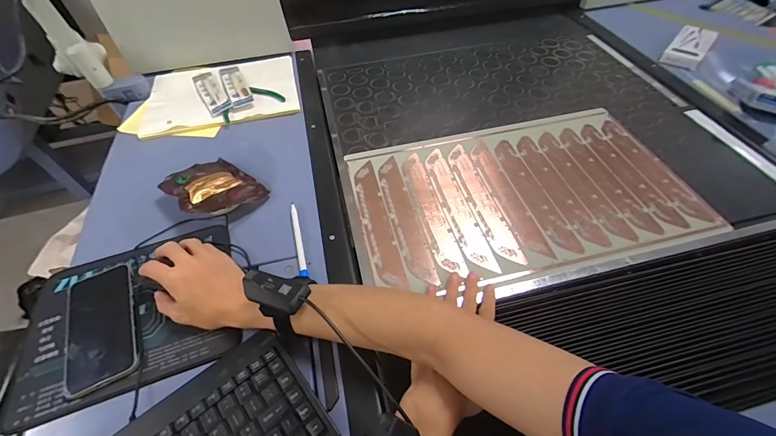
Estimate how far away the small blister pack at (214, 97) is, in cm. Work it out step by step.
Opposite edges: (200, 73), (222, 113)
Physical span parallel to the image plane ≈ 9.6 cm
Span in the image = √((222 − 200)² + (113 − 73)²) = 46 px
Focal length ≈ 350 px
Depth = focal length × physical span / span in the image = 350 × 9.6 / 46 = 73.0 cm
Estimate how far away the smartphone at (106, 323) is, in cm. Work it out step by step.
Opposite edges: (125, 264), (67, 399)
Physical span parallel to the image plane ≈ 18.2 cm
Span in the image = √((125 − 67)² + (399 − 264)²) = 147 px
Depth = focal length × physical span / span in the image = 350 × 18.2 / 147 = 43.3 cm
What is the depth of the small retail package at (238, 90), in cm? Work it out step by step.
Opposite edges: (227, 67), (244, 106)
Physical span parallel to the image plane ≈ 9.3 cm
Span in the image = √((244 − 227)² + (106 − 67)²) = 43 px
Depth = focal length × physical span / span in the image = 350 × 9.3 / 43 = 75.7 cm
